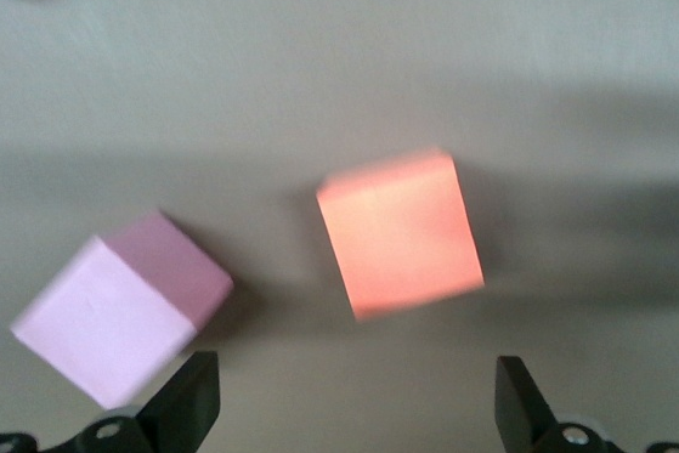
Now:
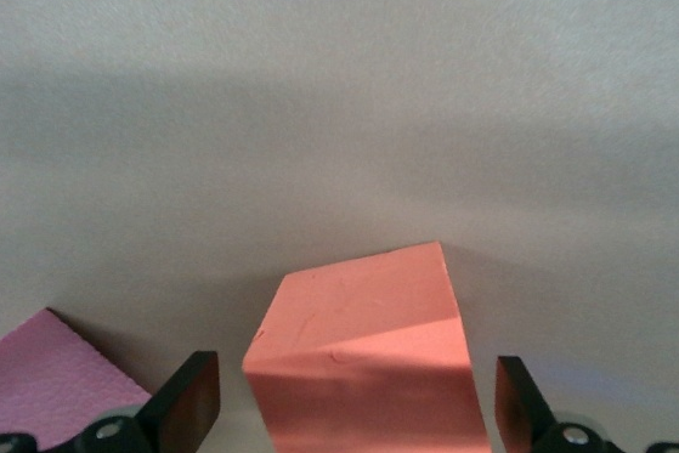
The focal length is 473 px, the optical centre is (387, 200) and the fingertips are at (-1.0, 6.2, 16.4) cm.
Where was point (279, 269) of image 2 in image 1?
[321, 169]
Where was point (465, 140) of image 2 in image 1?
[454, 80]
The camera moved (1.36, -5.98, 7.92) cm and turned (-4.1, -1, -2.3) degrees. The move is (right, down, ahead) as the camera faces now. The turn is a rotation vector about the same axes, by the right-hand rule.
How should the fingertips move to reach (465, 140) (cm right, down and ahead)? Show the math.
Same point in image 1: (454, 80)
Lens distortion: small
With the camera's turn undone = (454, 80) rotated by (4.1, 1, 2.3) degrees = (470, 46)
Disparity in y = 46 - 140 = -94 px
Pixels from centre = 46 - 200 = -154 px
Depth = (focal length * move down - pixels from centre * move ahead) / disparity = (473 * (-5.98) - (-154) * 7.92) / (-94) = (-2828.54 - (-1219.68)) / (-94) = -1608.86 / (-94) = 17.1 cm
Right of the camera = (x - centre x) * depth / focal length = (465 - 387) * 17.1 / 473 = 2.8 cm
Down from the camera = (y - centre y) * depth / focal length = (140 - 200) * 17.1 / 473 = -2.2 cm
Offset = (right, down, depth) - fingertips = (2.8, -2.2, 17.1) - (-1.0, 6.2, 16.4) = (3.8, -8.4, 0.7) cm
Would the fingertips close on that exact spot? no
